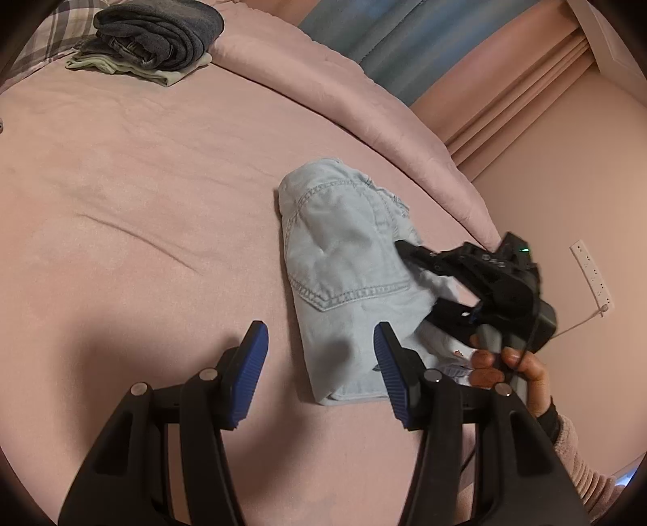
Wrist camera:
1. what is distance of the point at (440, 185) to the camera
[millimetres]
611 mm
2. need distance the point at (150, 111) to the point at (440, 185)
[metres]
0.662 m
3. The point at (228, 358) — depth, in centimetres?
8.9 cm
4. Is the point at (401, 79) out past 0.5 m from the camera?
yes
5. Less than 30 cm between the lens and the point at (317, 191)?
yes
